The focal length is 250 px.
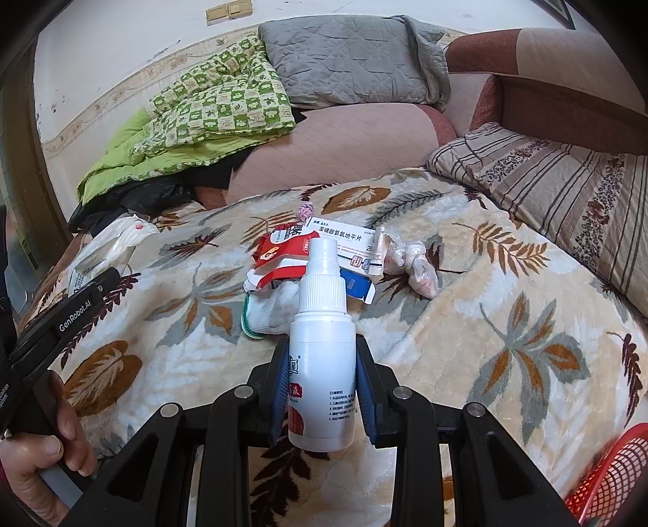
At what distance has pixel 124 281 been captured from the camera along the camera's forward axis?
0.350 metres

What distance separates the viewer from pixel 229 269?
0.337 m

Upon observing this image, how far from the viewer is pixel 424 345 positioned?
0.202m

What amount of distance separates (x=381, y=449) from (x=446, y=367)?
0.088 m

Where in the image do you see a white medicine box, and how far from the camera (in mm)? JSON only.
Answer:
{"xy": [344, 243], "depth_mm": 275}

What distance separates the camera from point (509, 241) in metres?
0.297

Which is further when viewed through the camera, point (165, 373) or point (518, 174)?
point (518, 174)

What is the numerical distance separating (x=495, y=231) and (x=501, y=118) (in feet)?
1.890

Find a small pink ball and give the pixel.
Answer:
[304,211]

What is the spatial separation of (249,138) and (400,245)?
497mm

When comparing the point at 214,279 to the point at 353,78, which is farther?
the point at 353,78

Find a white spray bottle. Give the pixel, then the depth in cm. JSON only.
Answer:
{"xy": [321, 357], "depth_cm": 9.6}

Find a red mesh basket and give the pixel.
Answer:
[607, 483]

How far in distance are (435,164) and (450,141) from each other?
155 millimetres

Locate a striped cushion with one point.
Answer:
(567, 195)

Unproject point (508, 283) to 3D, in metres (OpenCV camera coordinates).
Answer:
(0.229, 0.003, 0.239)

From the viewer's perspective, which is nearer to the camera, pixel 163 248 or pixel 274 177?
pixel 163 248

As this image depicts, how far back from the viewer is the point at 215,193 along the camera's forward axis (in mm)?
606

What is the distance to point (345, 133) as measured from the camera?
56.9cm

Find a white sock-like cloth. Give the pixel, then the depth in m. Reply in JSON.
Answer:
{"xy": [275, 306], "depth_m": 0.212}

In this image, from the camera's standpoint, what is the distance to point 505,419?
129 millimetres

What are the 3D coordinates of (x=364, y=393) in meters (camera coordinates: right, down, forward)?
(0.017, 0.042, 0.085)

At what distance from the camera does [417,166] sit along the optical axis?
2.005ft
